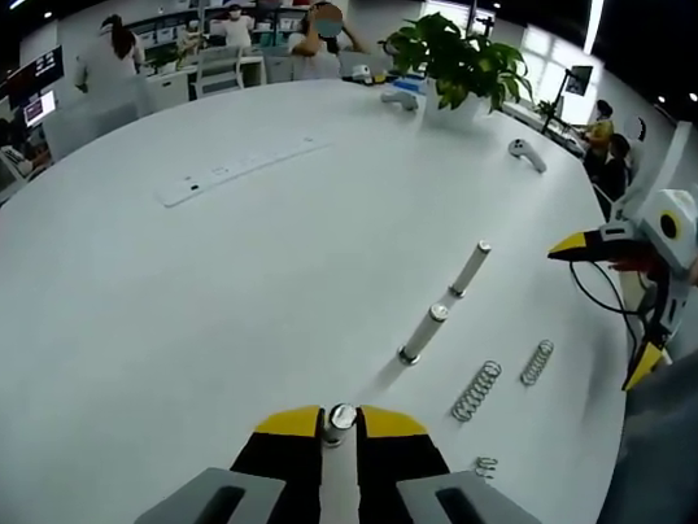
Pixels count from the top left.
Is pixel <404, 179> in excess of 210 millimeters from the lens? yes
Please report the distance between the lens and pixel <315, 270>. Somewhere near 233 millimeters.
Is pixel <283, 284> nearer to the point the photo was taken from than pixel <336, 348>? no
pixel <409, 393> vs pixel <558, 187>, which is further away Pixel <558, 187> lies farther out.
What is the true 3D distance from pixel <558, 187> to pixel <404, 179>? Estimated: 503 millimeters.
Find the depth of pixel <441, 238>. It's roughly 291 millimeters from the lens.
